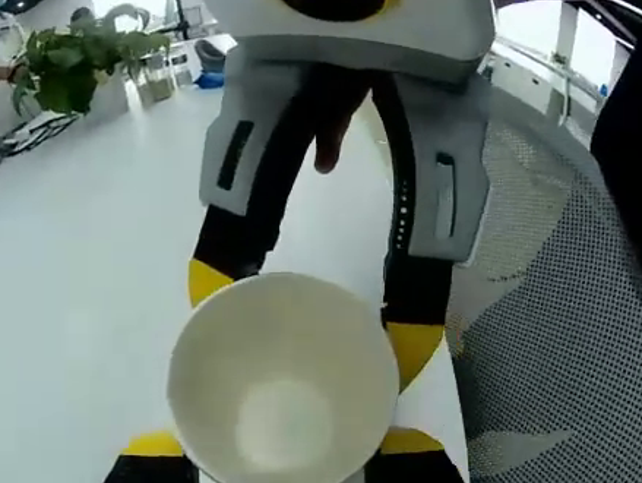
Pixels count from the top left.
the plant seen at 79,62 range from camera: 411 millimeters
closest between the point at 401,84 and the point at 133,243: the point at 401,84
distance between the plant seen at 79,62 and the white desk seen at 50,313: 536 millimeters
the white desk seen at 50,313 camera distance: 223 millimeters
